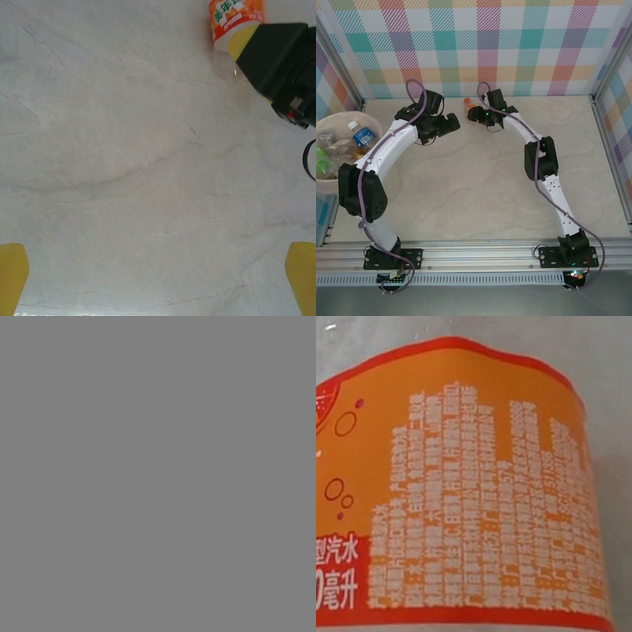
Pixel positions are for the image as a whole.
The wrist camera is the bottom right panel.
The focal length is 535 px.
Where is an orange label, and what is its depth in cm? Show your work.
Location: (438, 503)
Edge pixels: (434, 623), (436, 339)
Size in the image = √((436 − 434)² + (623 − 339)²) = 284 px
Actual size ≈ 4.1 cm
Depth = focal length × actual size / size in the image = 535 × 4.1 / 284 = 7.7 cm
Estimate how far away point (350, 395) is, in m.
0.081
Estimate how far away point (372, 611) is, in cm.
6.9
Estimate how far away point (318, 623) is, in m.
0.072
